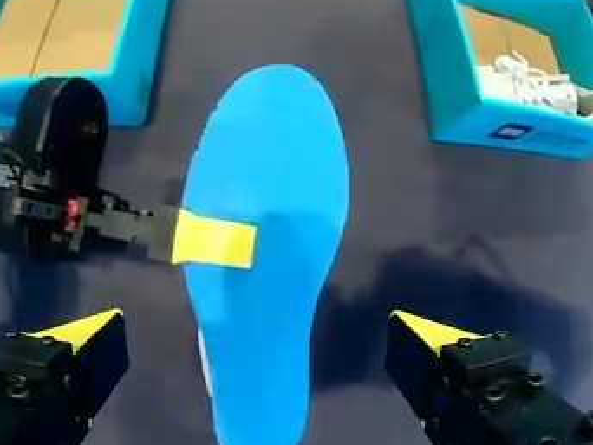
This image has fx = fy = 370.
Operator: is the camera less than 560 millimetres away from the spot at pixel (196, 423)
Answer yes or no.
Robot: yes
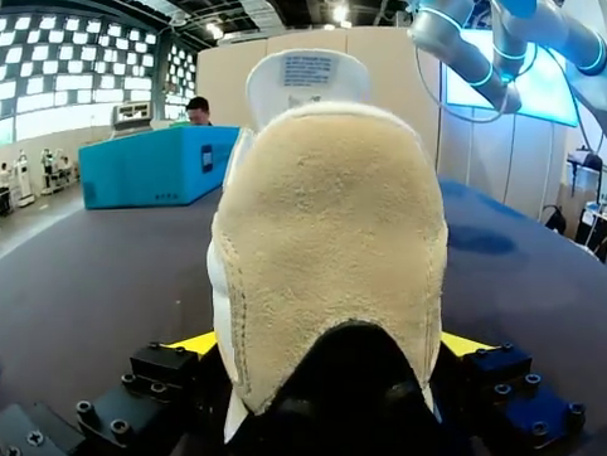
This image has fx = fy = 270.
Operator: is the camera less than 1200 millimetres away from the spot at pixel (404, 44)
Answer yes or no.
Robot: no
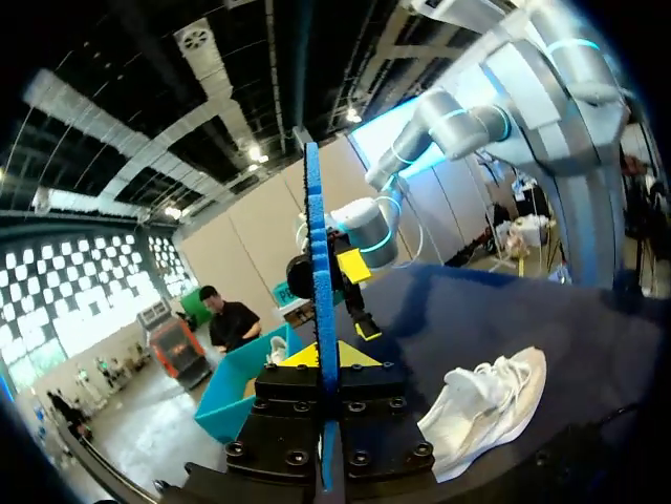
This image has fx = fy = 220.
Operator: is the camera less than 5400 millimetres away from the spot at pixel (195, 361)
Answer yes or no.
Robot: yes
